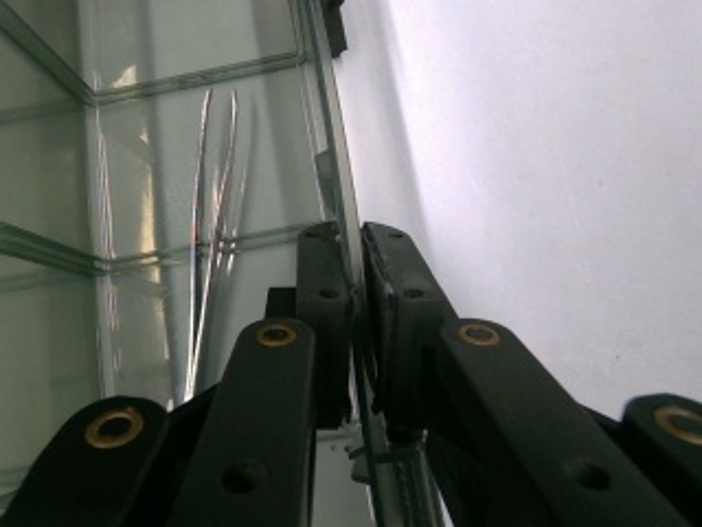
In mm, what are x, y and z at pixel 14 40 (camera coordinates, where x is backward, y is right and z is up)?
(-99, -74, 49)

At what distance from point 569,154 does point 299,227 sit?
0.070m

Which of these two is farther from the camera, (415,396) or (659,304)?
(659,304)

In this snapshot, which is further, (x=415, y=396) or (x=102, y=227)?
(x=102, y=227)

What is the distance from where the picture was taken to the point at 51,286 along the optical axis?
101 mm

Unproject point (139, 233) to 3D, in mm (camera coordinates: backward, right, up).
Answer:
(-122, -56, 8)

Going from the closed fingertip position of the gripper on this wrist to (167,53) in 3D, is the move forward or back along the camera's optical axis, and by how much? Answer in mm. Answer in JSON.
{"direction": "forward", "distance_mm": 19}

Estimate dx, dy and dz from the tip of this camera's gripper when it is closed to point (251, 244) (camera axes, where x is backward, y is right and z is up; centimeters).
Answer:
(-0.9, -2.8, 0.7)

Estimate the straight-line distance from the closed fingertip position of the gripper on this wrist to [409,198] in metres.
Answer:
0.024

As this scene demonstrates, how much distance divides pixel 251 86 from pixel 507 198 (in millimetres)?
74

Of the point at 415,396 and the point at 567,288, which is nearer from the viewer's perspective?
the point at 415,396

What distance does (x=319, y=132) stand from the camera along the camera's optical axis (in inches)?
4.91

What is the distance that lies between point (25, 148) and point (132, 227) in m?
0.031

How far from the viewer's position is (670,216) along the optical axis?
11.9cm

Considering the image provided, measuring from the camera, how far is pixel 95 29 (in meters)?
0.133

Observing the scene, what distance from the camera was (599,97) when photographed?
0.125 metres

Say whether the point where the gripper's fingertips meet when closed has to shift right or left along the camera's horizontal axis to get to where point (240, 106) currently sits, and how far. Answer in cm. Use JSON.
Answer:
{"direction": "left", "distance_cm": 3.2}

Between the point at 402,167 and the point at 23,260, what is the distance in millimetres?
89

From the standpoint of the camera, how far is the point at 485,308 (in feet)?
0.382

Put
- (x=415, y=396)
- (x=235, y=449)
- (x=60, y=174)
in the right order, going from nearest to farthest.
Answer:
(x=235, y=449) → (x=415, y=396) → (x=60, y=174)

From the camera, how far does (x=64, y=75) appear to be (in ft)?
0.384

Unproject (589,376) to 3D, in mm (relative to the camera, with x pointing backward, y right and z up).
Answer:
(-113, 54, -26)

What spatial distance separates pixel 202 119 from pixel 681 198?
0.400ft

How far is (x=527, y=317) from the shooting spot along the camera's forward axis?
11.6cm

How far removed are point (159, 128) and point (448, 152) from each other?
78mm

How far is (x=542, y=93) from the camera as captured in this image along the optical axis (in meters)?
0.125

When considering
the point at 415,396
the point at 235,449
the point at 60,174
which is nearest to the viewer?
the point at 235,449
